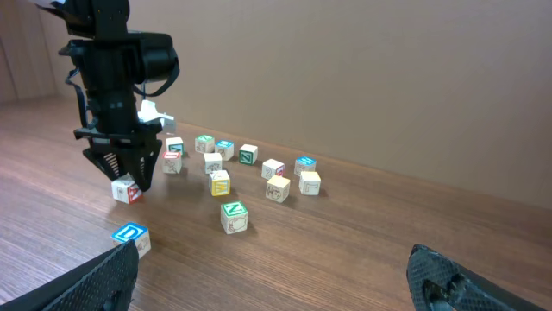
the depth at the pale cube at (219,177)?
454 mm
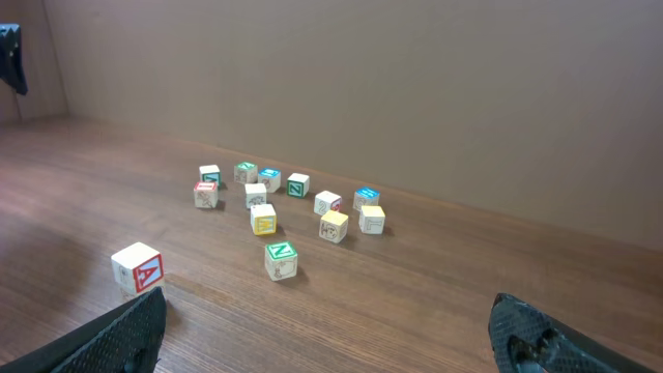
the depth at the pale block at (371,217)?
477 mm
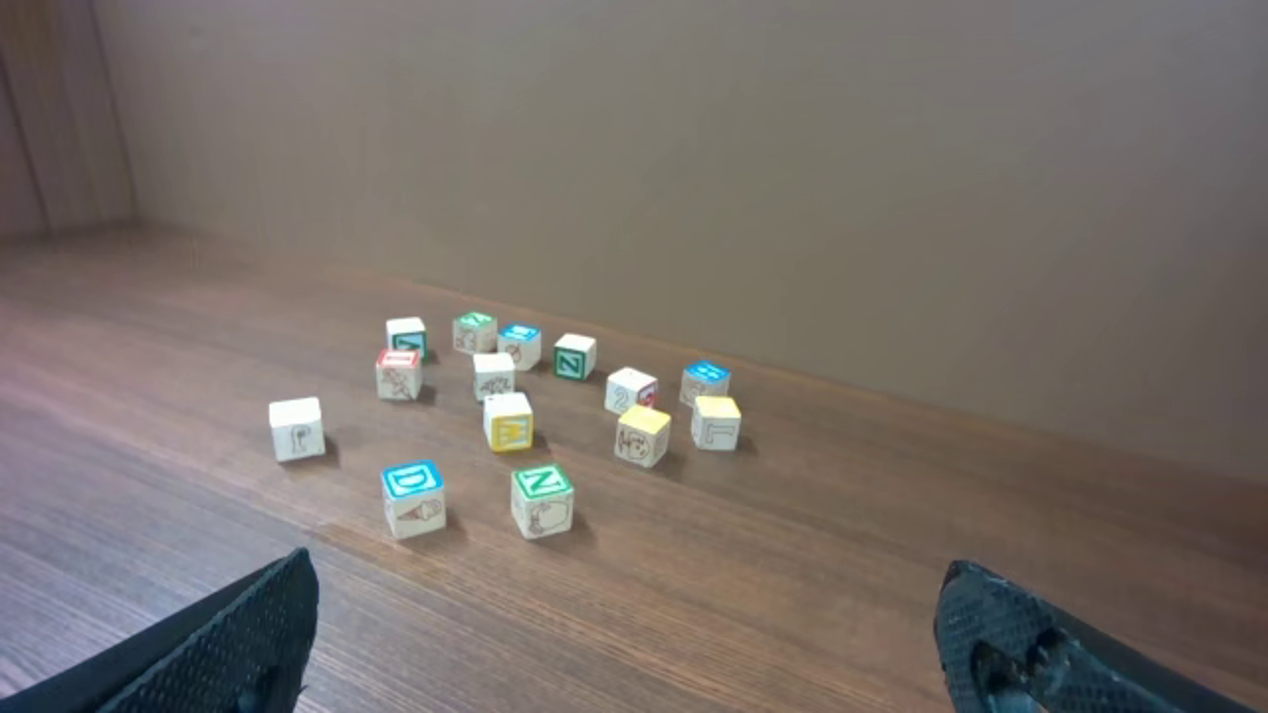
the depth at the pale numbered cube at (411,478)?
373 mm
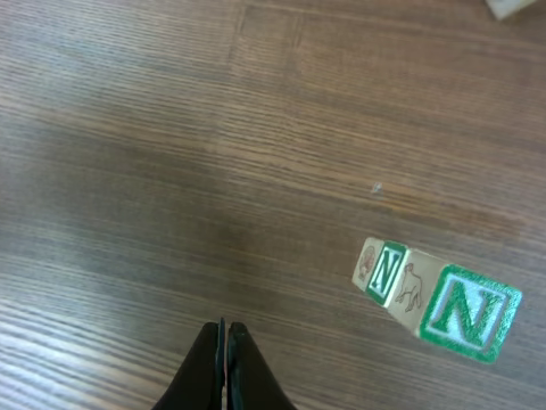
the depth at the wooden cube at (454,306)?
134 mm
